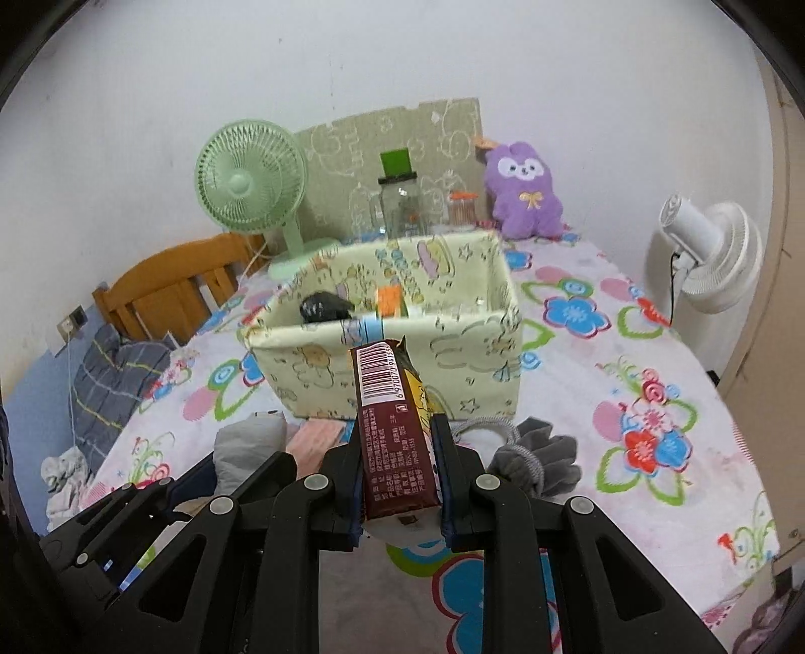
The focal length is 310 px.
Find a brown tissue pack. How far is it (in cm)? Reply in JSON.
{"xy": [401, 480], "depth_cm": 7.9}
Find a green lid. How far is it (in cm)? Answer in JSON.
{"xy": [395, 160], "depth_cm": 46.7}
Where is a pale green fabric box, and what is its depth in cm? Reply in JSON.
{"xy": [465, 343], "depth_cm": 18.0}
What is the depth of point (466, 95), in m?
0.470
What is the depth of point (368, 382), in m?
0.108
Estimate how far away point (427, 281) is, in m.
0.315
